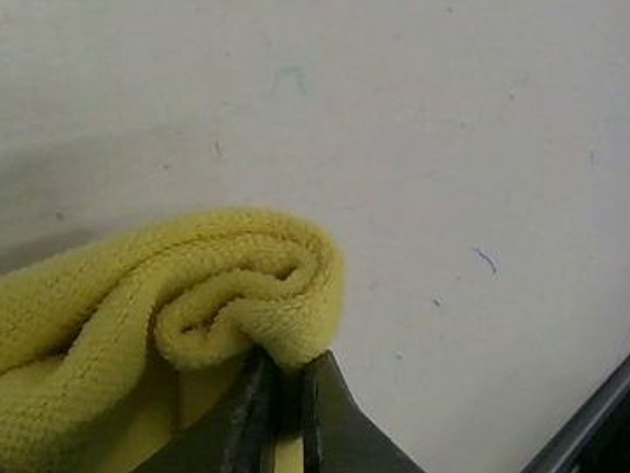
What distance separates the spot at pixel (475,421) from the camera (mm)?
329 mm.
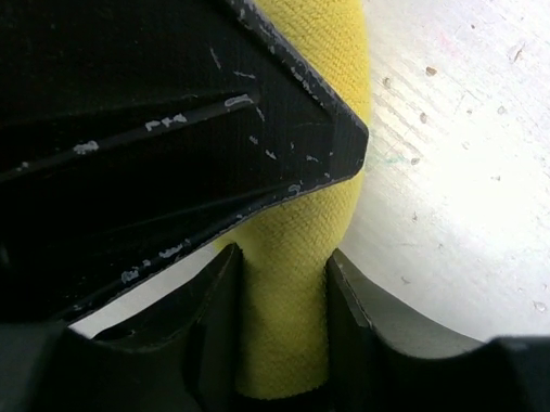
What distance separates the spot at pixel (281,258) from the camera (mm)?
129 mm.
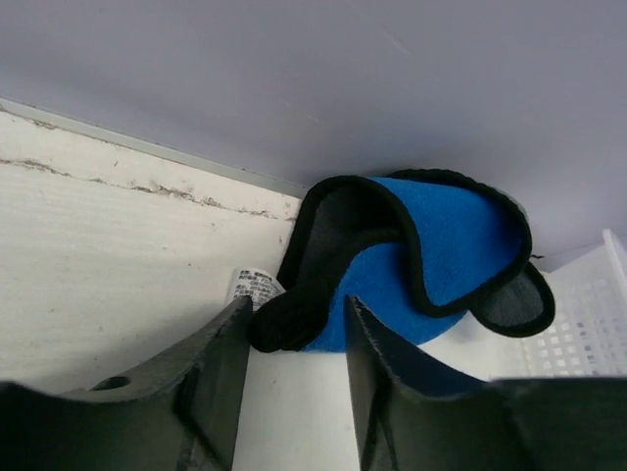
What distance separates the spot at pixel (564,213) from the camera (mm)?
304 mm.
